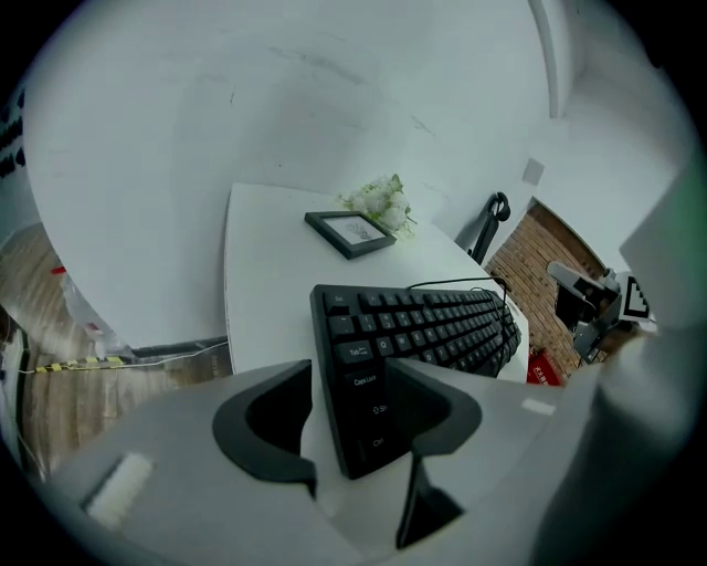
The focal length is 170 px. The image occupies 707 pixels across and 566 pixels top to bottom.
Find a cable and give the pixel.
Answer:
(462, 280)

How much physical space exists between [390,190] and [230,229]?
0.32 meters

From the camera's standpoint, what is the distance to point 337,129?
0.30 metres

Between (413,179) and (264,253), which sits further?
(413,179)

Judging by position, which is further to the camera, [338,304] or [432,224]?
[432,224]

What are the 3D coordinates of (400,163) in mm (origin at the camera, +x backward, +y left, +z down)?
(-435, -144, -358)

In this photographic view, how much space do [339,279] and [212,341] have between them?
799 millimetres

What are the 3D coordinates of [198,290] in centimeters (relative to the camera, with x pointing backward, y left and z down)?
(-39.6, 46.6, 2.9)

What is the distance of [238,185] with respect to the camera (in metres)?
0.28

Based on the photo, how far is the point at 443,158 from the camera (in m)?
0.49

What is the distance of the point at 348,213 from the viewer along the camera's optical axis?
32.7 cm

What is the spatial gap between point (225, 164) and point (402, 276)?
405 millimetres

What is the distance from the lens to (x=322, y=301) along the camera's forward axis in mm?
111

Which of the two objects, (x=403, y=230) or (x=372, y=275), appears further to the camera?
(x=403, y=230)

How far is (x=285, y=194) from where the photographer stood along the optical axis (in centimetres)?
32.0

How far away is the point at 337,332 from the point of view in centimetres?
10.1

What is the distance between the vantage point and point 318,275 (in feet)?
0.64

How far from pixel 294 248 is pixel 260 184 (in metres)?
0.23
